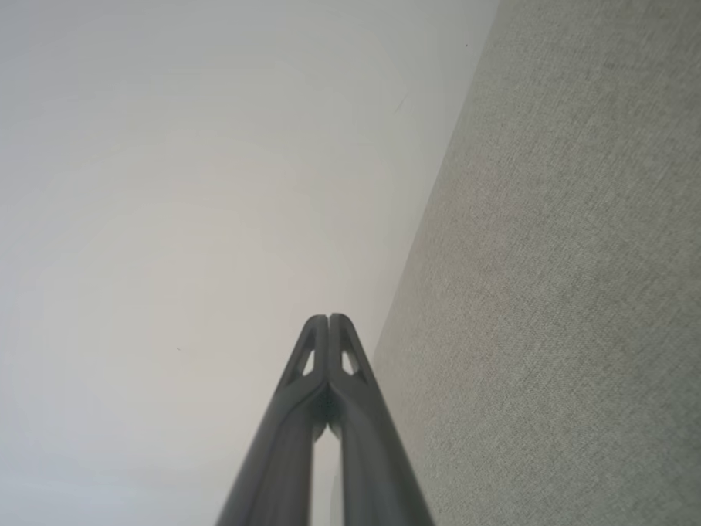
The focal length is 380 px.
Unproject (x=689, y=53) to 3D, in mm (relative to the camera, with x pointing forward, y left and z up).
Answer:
(142, -125, 77)

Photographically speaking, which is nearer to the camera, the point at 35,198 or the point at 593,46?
the point at 593,46

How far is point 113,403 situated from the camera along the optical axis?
679mm

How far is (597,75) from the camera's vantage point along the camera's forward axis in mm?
186

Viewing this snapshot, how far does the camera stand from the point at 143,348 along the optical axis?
643 millimetres

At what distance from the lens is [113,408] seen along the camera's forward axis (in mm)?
684

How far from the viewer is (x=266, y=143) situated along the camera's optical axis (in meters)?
0.537

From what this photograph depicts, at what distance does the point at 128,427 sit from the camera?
0.709 m

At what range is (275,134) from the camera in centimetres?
53.3

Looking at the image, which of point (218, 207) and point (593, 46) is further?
point (218, 207)

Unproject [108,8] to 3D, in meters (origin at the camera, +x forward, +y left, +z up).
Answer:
(0.422, 0.290, 0.305)

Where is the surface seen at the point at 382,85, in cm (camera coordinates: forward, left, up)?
(52.3, -4.3, 24.4)

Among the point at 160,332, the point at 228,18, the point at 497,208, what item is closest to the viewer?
the point at 497,208

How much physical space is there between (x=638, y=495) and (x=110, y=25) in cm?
61.8

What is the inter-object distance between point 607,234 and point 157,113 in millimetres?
527

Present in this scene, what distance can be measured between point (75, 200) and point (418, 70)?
515mm

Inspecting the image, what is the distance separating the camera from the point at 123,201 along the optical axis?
53.1 centimetres

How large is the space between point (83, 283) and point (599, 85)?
26.60 inches

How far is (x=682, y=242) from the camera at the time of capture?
0.457 feet

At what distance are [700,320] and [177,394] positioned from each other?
74.1 centimetres

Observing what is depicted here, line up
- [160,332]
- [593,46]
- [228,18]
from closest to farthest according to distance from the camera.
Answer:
[593,46] → [228,18] → [160,332]

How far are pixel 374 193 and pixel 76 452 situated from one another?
2.517 ft

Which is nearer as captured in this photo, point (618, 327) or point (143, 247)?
point (618, 327)
